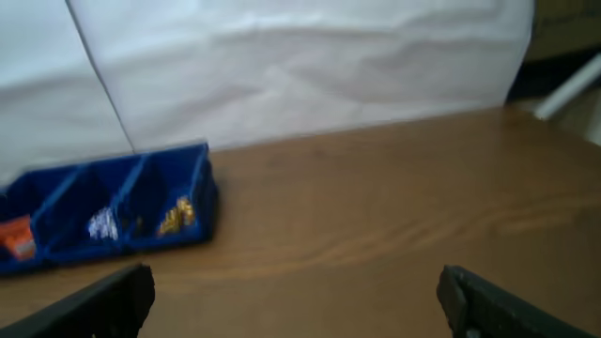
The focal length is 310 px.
Prompt: Please find the distance between the tray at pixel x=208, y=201 and the gripper's fingertips. Roughly is fine.
Response: 14 inches

